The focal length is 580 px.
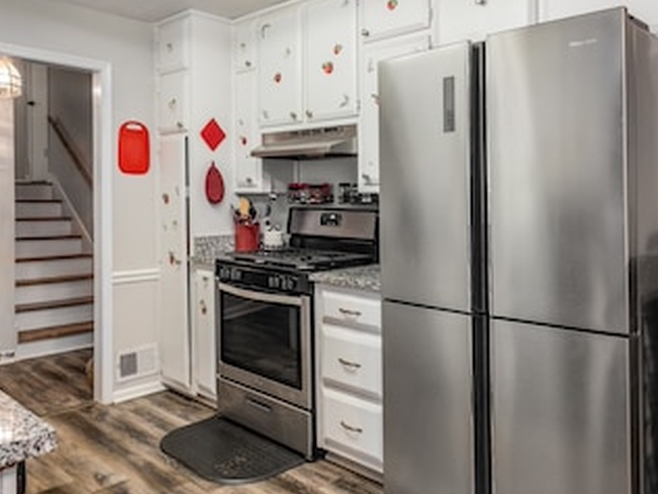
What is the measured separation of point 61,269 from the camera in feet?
17.3

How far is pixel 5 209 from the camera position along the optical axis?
4.74 m

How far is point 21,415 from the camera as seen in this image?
117cm

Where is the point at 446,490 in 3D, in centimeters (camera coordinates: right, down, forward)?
(44, 92, 230)

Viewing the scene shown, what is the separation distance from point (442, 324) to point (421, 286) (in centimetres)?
17

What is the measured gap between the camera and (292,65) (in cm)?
345

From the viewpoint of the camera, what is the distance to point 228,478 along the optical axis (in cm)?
279

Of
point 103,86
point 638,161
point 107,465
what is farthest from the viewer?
point 103,86

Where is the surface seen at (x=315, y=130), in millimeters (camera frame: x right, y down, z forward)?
(-88, -706, 3405)

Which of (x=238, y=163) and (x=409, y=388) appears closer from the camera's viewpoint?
(x=409, y=388)

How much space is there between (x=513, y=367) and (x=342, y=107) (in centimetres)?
175

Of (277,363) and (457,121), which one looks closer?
(457,121)

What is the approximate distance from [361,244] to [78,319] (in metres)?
3.17

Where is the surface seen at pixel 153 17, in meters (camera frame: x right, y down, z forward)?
(-1.18, -1.54, 3.69)

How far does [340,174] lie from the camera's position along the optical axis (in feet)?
11.9

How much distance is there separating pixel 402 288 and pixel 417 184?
1.41 feet

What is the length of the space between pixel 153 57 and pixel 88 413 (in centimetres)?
236

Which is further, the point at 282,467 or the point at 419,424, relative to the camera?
the point at 282,467

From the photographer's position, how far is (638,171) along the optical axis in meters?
1.87

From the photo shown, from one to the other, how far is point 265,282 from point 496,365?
1.41 meters

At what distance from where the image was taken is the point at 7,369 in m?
4.51

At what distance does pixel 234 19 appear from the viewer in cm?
378

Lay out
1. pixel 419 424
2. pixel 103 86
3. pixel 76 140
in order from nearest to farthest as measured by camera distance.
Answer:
pixel 419 424
pixel 103 86
pixel 76 140
